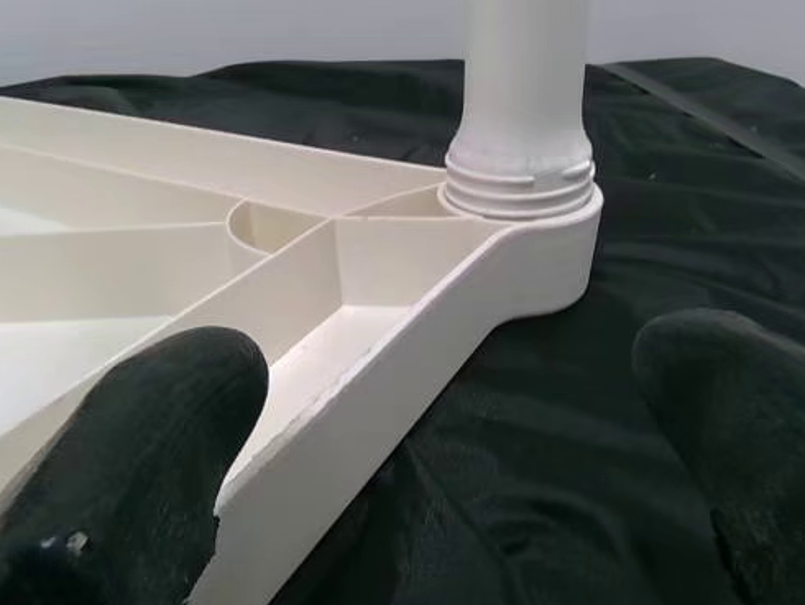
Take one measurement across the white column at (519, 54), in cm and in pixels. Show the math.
True size ≈ 3.5 cm
Edges: (468, 54), (586, 56)
Size in the image = √((586 − 468)² + (56 − 54)²) = 118 px
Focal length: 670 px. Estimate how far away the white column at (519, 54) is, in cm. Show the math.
Distance from the camera = focal length × true size / size in the image = 670 × 3.5 / 118 = 19.9 cm
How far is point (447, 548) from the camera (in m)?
0.140
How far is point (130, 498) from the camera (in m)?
0.062
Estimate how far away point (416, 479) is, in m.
0.159
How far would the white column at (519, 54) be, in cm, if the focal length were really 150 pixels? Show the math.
Distance from the camera = focal length × true size / size in the image = 150 × 3.5 / 118 = 4.4 cm
